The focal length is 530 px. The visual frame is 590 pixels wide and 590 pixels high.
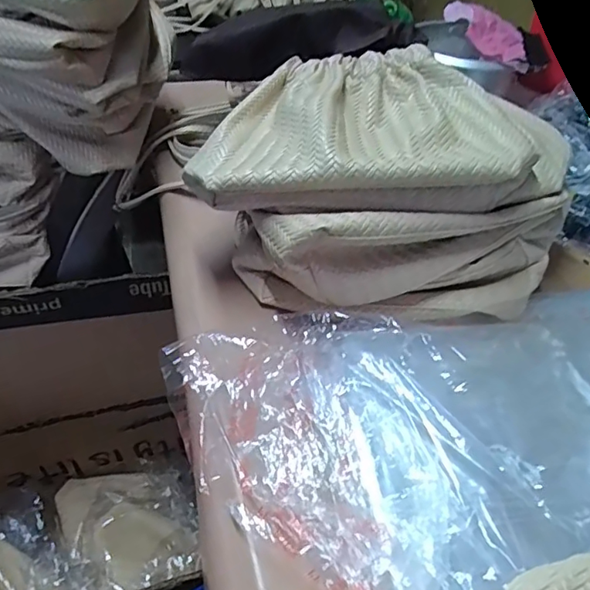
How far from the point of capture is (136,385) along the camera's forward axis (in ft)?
2.935

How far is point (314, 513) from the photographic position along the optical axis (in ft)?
1.164

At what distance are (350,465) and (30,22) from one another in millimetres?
520

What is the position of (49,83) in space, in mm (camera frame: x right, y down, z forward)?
(-264, -227, 566)

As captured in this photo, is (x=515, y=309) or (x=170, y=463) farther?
(x=170, y=463)

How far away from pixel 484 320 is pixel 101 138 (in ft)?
1.703

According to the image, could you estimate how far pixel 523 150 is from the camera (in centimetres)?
44.6

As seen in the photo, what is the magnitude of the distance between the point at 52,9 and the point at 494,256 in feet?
1.598

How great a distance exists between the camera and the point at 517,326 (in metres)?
0.492

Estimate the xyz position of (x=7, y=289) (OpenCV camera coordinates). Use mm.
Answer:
(-386, -7, 706)

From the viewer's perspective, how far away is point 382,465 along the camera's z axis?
373 millimetres

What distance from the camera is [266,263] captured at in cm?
50.3

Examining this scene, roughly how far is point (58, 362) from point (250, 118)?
0.529 m

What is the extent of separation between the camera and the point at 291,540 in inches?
13.39

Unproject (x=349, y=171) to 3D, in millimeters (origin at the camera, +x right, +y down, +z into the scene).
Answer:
(44, -100, 429)

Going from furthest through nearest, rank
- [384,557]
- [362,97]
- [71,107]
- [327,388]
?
[71,107], [362,97], [327,388], [384,557]

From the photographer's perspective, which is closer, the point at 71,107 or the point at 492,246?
the point at 492,246

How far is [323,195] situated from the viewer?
45.2 centimetres

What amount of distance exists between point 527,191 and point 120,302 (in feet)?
1.794

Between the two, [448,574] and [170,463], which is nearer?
[448,574]

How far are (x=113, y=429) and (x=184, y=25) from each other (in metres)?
0.949

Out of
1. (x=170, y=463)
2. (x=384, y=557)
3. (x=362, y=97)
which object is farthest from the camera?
(x=170, y=463)

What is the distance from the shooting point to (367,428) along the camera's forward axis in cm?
39.8
